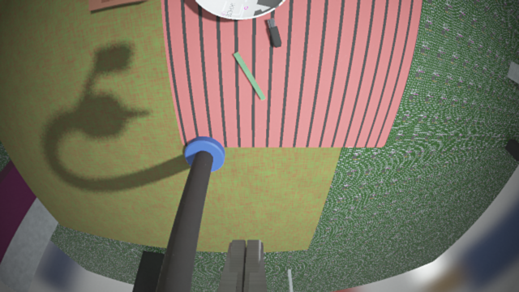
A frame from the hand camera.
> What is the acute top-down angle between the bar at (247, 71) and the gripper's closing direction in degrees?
64°
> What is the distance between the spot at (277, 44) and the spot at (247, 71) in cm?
7.2 cm
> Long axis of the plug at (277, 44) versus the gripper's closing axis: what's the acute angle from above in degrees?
76°
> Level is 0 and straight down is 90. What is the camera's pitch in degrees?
53°
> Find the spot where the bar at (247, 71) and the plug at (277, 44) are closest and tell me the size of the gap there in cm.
5.8 cm
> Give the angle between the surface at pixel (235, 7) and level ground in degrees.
47°
